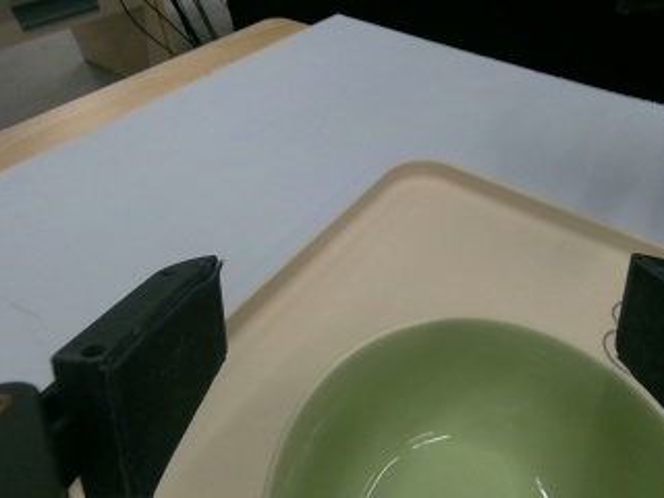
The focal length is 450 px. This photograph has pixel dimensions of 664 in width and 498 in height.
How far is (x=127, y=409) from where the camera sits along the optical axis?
0.063 m

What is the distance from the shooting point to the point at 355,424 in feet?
0.522

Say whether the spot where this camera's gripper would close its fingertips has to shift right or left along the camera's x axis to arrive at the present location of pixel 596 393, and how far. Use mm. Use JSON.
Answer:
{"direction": "right", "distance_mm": 68}

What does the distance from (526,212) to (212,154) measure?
0.225m

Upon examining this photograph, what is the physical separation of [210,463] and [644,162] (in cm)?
34.7

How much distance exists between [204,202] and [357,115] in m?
0.151

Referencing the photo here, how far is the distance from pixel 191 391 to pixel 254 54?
1.443 ft

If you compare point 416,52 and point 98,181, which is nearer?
point 98,181

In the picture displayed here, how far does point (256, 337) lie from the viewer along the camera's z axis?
0.748ft

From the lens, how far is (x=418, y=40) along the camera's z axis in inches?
18.79

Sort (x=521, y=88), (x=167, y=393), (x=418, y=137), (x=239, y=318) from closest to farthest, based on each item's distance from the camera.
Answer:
(x=167, y=393) → (x=239, y=318) → (x=418, y=137) → (x=521, y=88)

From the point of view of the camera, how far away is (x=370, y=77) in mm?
419

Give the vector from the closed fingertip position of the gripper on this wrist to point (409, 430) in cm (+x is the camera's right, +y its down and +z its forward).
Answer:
(1.2, 6.5, 6.6)

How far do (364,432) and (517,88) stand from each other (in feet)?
1.175

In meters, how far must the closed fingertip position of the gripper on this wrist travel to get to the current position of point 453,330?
0.052

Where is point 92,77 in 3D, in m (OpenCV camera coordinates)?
(-0.852, -0.613, 1.685)

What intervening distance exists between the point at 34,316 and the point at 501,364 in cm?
23.2

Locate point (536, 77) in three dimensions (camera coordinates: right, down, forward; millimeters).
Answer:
(197, -165, 416)

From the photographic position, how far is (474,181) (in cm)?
29.5

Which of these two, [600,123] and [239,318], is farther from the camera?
[600,123]

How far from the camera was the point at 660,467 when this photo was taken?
12.6cm

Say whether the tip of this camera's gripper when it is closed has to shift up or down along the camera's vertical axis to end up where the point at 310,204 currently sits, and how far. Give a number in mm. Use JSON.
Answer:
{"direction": "up", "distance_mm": 37}

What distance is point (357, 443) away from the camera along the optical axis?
0.538 feet

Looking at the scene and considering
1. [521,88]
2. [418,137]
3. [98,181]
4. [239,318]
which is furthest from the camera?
[521,88]

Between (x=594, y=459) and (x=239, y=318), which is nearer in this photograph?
(x=594, y=459)

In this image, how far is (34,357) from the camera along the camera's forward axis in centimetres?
22.8

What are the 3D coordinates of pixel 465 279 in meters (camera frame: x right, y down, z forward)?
(0.076, 0.017, 0.248)
